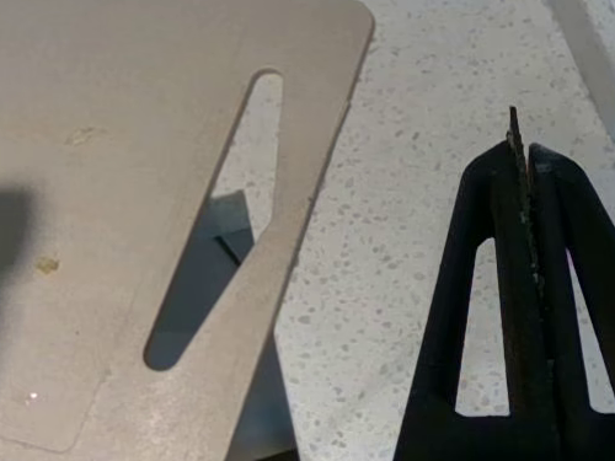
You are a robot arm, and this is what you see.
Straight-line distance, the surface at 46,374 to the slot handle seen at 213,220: 9.4 centimetres.
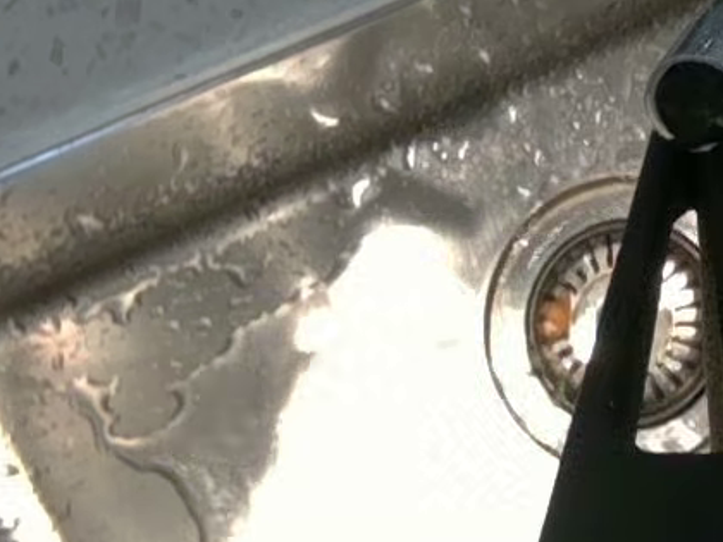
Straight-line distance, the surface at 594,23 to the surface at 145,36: 24.3 centimetres.
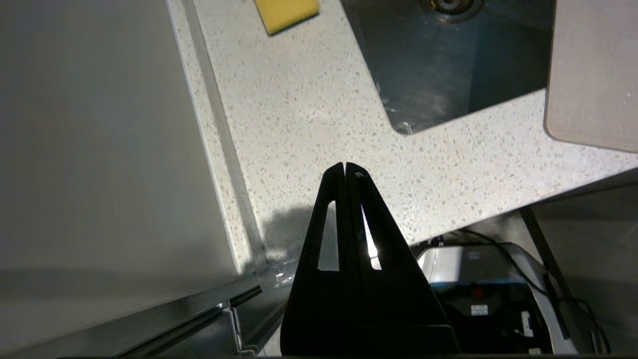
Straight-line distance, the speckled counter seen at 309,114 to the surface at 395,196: 11.8 centimetres.
